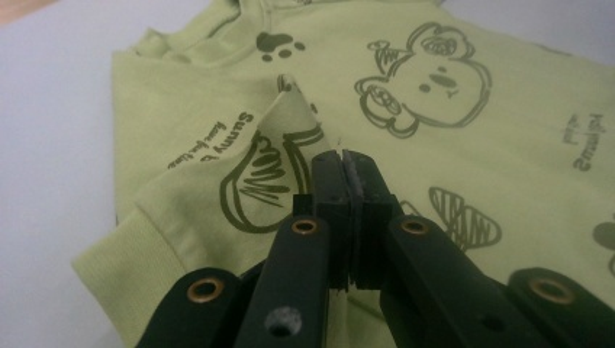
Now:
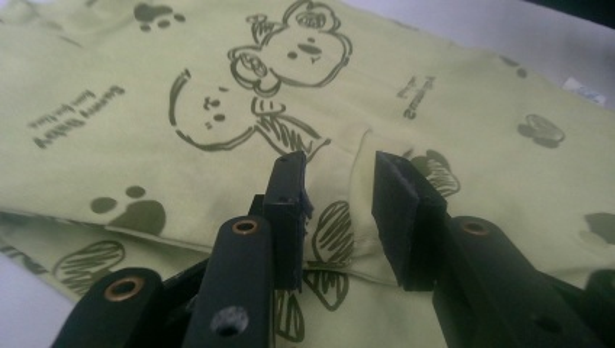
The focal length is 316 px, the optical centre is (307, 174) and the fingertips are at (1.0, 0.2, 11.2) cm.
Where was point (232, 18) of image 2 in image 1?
[353, 45]
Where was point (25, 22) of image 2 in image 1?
[159, 56]
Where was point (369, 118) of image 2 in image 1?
[528, 168]
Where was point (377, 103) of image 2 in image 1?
[538, 150]
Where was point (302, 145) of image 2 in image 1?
[452, 201]
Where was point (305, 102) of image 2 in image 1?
[449, 146]
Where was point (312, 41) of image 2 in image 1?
[443, 71]
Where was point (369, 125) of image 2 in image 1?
[529, 178]
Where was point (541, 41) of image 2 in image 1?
out of view
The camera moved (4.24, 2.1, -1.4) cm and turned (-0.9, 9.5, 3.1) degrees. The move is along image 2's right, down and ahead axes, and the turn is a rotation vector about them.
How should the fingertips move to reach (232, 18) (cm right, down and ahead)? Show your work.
Match in image 1: (353, 45)
Lens distortion: small
With the camera's turn undone = (353, 45) rotated by (0.9, -9.5, -3.1) degrees = (293, 39)
Parallax in x = 293 - 232 = 61 px
Pixels from centre = 293 - 307 = -14 px
Depth = (focal length * move right - pixels from centre * move ahead) / parallax = (316 * 4.24 - (-14) * (-1.4)) / 61 = (1339.84 - 19.6) / 61 = 1320.24 / 61 = 21.6 cm
Right of the camera ~ -5.2 cm
Down from the camera ~ -10.8 cm
Offset = (right, down, depth) - fingertips = (-5.2, -10.8, 21.6) - (1.0, 0.2, 11.2) = (-6.2, -11.0, 10.4) cm
Is that point where the fingertips would close? no
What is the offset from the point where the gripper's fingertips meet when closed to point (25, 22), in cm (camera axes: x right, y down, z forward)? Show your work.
Match in image 1: (159, 56)
Lens distortion: small
With the camera's turn undone = (159, 56) rotated by (0.9, -9.5, -3.1) degrees = (80, 48)
Parallax in x = 80 - 25 = 55 px
Pixels from centre = 80 - 307 = -227 px
Depth = (focal length * move right - pixels from centre * move ahead) / parallax = (316 * 4.24 - (-227) * (-1.4)) / 55 = (1339.84 - 317.8) / 55 = 1022.04 / 55 = 18.6 cm
Right of the camera ~ -16.8 cm
Down from the camera ~ -9.0 cm
Offset = (right, down, depth) - fingertips = (-16.8, -9.0, 18.6) - (1.0, 0.2, 11.2) = (-17.8, -9.2, 7.4) cm
Is that point where the fingertips would close? no
